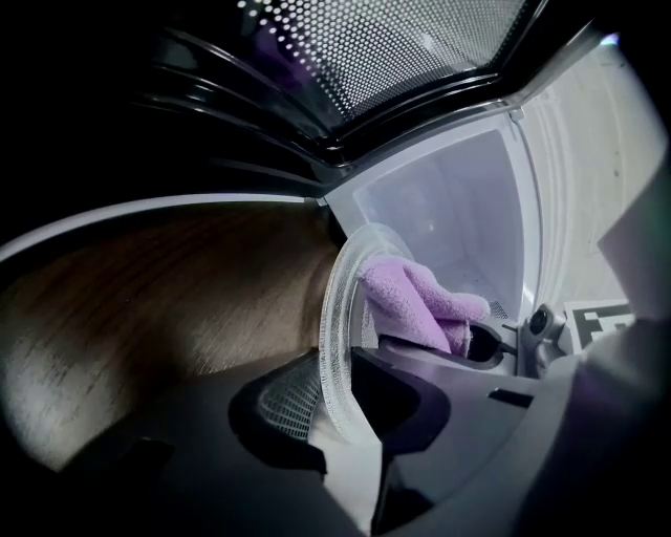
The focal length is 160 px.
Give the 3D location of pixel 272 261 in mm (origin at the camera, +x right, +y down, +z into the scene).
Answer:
(-44, -6, 105)

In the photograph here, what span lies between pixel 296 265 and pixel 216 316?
0.235ft

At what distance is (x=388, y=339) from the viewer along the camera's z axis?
102 mm

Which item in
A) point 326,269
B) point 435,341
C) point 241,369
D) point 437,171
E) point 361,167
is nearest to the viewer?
point 241,369

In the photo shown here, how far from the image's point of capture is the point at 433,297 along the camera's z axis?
0.306 ft

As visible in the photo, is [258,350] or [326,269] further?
[326,269]

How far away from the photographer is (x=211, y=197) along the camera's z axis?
0.067 m

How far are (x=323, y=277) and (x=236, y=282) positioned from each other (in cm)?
8.7

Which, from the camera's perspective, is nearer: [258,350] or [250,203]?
[258,350]

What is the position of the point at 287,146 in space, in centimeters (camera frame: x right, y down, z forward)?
(-2.3, -5.9, 6.3)

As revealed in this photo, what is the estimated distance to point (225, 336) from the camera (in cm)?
6.5

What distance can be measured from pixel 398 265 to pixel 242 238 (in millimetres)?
96

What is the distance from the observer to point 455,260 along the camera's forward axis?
0.382 m

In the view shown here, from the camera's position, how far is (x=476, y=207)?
0.256 m

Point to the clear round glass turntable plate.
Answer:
(337, 305)

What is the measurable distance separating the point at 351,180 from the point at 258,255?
119mm

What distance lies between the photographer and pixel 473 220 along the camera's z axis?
284mm

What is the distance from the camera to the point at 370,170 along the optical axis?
0.455ft
